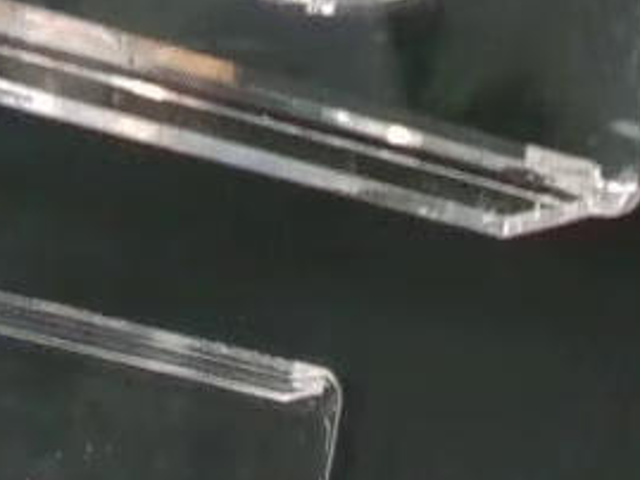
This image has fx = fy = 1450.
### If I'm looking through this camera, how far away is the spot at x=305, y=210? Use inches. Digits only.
14.4

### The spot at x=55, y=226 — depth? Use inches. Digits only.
13.6

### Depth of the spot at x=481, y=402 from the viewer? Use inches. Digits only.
13.6

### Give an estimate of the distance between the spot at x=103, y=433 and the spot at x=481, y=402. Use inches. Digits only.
3.5

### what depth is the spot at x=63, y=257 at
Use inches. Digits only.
13.5

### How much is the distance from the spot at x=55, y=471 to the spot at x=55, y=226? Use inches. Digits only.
2.5

